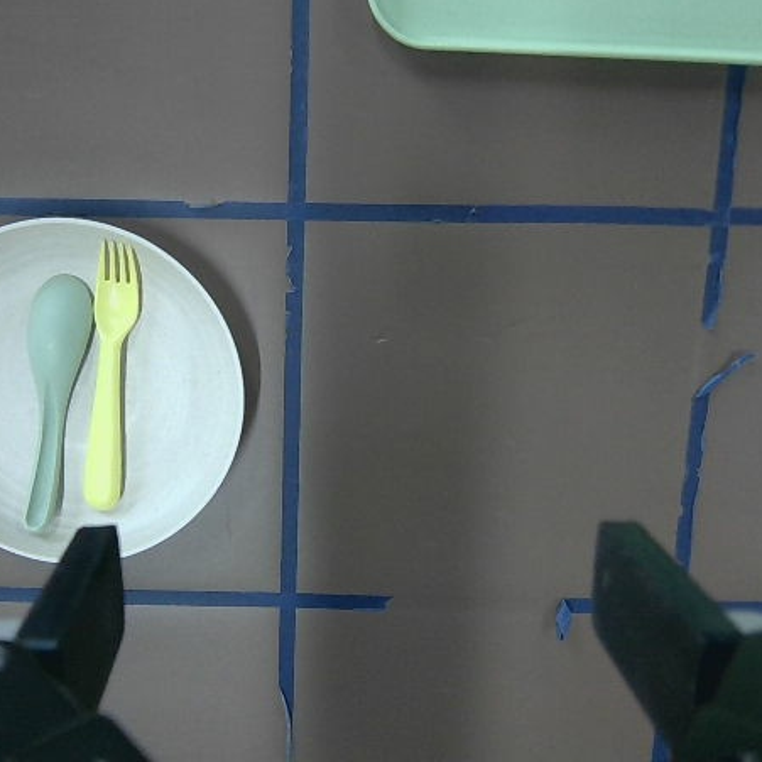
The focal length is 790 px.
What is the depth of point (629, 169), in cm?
44.0
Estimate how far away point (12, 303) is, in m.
0.458
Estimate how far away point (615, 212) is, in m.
0.445
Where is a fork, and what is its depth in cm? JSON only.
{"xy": [119, 264], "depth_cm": 44.3}
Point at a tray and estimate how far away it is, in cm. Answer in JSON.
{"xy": [663, 5], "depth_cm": 42.4}
